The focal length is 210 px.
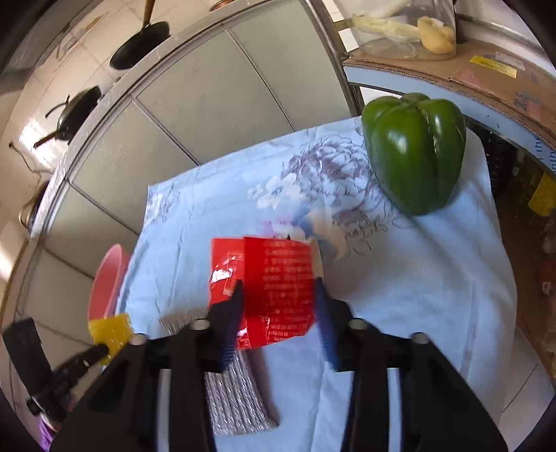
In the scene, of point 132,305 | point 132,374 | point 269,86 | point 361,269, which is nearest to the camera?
point 132,374

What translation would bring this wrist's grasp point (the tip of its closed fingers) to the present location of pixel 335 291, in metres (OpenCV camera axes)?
(0.041, 0.009, 0.019)

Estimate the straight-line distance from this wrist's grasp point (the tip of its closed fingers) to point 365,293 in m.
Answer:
0.06

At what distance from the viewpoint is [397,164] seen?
0.12m

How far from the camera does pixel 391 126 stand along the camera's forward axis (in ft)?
0.35

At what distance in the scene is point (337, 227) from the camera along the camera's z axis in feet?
0.57

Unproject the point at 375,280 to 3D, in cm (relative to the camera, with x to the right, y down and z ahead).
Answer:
(6.9, 3.7, 13.8)

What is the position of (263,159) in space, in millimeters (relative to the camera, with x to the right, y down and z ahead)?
(-19, -88, 259)

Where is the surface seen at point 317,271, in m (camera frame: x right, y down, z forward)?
(0.030, 0.032, 0.161)

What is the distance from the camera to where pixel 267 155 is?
0.843ft

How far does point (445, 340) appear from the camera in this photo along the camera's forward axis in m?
0.09

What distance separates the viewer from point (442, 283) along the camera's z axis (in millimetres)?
111

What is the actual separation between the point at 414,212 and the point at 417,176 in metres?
0.03

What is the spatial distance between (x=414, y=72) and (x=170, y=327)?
0.41m

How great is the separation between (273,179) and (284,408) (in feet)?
0.74

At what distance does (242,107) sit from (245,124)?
0.226 ft

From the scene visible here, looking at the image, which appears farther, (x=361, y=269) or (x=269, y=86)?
(x=269, y=86)

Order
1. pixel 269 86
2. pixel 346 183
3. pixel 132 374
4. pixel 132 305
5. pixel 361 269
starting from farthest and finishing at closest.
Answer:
pixel 269 86
pixel 132 305
pixel 346 183
pixel 361 269
pixel 132 374

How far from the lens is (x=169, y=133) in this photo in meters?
0.62

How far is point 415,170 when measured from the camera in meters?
0.11

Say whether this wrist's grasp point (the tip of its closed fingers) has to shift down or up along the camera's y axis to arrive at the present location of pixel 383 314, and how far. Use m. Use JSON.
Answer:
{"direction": "down", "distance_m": 0.021}

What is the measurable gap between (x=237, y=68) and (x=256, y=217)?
2.184ft

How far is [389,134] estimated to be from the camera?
0.361 feet

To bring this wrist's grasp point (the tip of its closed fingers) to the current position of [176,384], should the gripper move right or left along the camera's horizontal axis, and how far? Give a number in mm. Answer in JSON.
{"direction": "left", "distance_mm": 32}

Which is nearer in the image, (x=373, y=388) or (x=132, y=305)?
(x=373, y=388)

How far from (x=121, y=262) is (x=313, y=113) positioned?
89.2cm

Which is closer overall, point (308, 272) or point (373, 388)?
point (373, 388)
